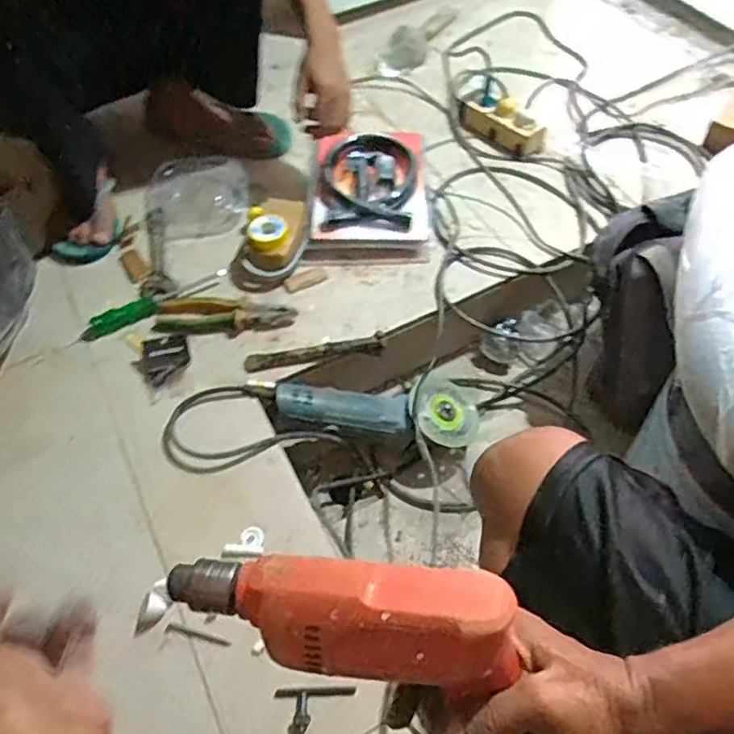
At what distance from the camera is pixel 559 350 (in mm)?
964

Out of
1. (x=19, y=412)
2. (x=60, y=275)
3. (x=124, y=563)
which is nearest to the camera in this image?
(x=124, y=563)

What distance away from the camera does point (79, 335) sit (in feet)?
2.863

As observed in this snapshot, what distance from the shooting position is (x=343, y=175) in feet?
3.290

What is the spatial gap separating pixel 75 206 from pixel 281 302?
1.199 ft

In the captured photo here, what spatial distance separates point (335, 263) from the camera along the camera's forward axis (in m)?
0.922

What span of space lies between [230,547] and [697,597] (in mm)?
455

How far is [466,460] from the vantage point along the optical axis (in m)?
0.866

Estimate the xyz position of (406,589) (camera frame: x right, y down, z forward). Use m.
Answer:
(0.023, 0.132, 0.377)

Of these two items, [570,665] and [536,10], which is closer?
[570,665]

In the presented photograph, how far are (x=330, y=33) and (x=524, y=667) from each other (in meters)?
0.846

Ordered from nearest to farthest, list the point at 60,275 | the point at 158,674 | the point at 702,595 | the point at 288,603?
the point at 288,603 < the point at 702,595 < the point at 158,674 < the point at 60,275

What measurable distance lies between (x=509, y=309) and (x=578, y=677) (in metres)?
0.644

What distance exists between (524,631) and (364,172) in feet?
2.476

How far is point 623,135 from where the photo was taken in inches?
42.88

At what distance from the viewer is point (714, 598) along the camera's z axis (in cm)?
45.3

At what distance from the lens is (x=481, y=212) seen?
98.4 cm

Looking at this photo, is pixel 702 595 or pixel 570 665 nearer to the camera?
pixel 570 665

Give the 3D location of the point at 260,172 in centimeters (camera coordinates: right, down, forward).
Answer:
(-18.0, -33.1, 108.0)

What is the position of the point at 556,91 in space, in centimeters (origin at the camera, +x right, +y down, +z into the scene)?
(33.1, -48.2, 111.4)

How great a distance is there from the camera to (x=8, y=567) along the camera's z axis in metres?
0.689

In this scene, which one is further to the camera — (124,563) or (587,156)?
(587,156)

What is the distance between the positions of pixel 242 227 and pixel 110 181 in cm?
22.8
